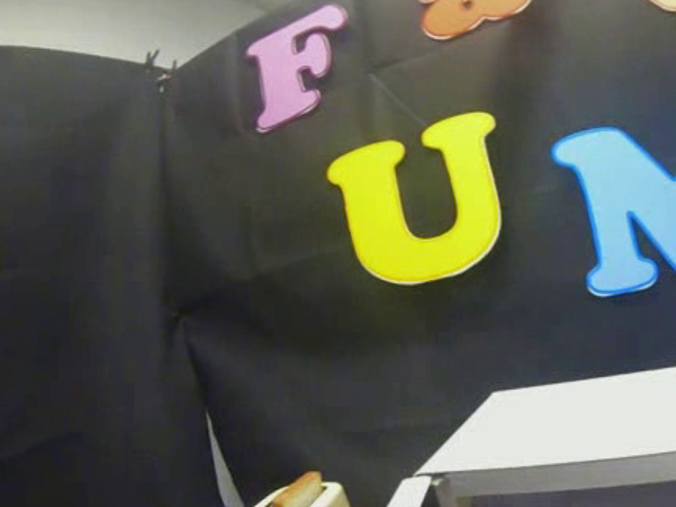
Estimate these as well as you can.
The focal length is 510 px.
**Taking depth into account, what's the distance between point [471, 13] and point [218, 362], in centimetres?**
~96.7 cm

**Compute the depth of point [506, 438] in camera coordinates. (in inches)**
Close to 15.4 in.

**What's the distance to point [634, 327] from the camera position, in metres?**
0.665 m, roughly.

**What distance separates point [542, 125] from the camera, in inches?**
About 31.0 in.

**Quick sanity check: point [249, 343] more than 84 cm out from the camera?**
Yep

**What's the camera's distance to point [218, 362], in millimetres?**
The depth is 1075 mm.

